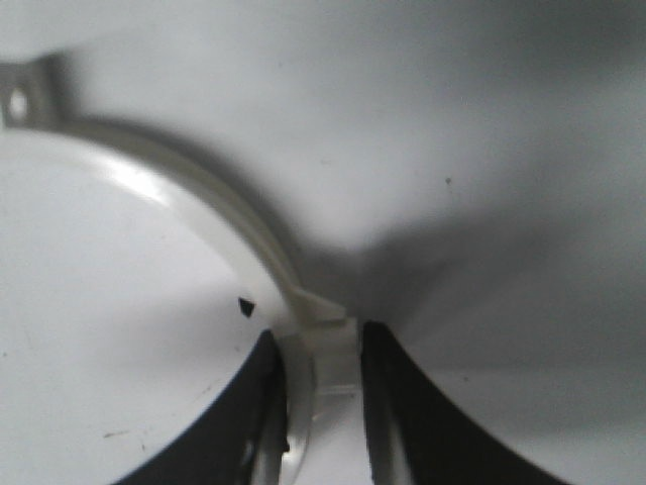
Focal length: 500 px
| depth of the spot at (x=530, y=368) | 13 cm |
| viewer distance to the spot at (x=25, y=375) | 14 cm |
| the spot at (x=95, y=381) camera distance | 14 cm |
